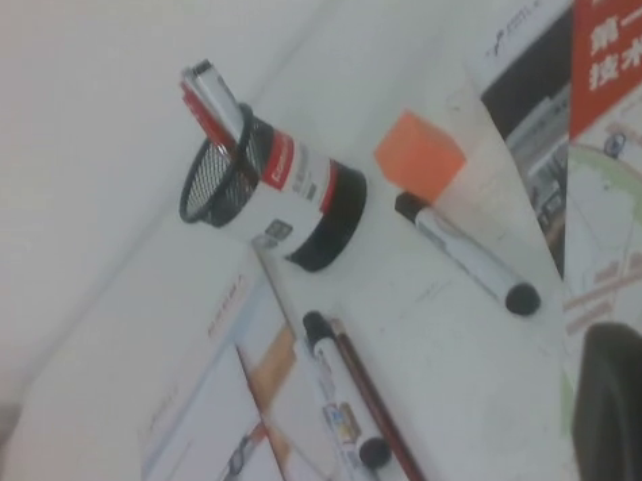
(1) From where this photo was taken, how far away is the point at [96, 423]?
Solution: 85.5 centimeters
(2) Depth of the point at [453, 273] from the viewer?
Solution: 40.8 centimeters
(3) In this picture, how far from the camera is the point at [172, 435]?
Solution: 65.2 centimeters
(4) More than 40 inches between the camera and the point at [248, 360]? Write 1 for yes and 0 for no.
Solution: 0
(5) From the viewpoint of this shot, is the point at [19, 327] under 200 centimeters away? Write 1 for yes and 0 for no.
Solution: 1
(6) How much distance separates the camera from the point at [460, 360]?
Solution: 37.5 centimeters
